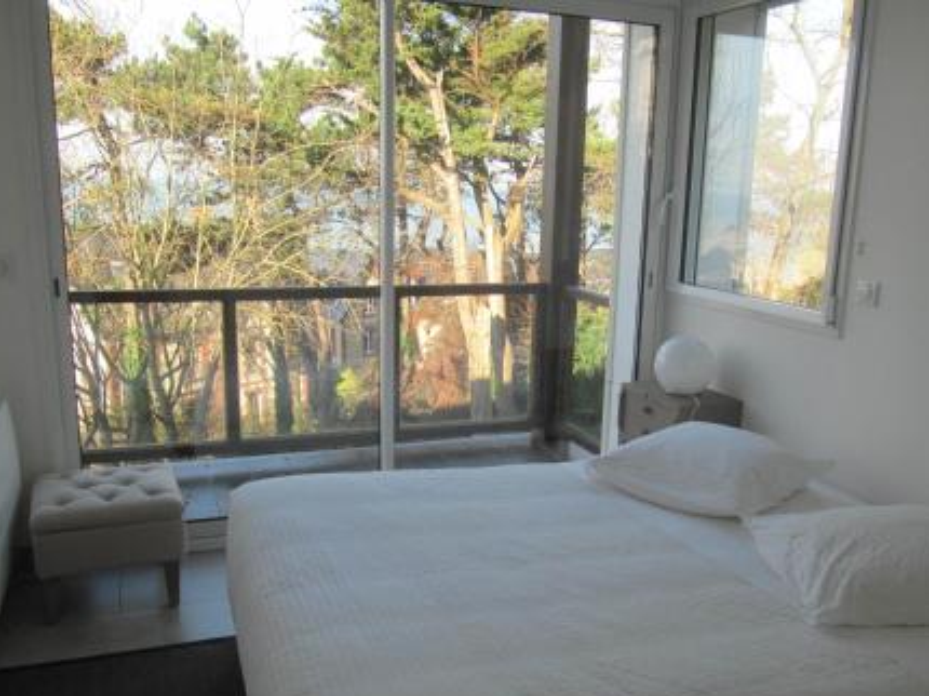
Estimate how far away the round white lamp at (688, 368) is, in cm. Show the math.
Endpoints: (652, 365), (717, 365)
Physical size ≈ 26.0 cm
Size in pixels = 717 - 652 = 65 px
Focal length ≈ 940 px
Depth = focal length · physical size / size in pixels = 940 · 26.0 / 65 = 376.0 cm
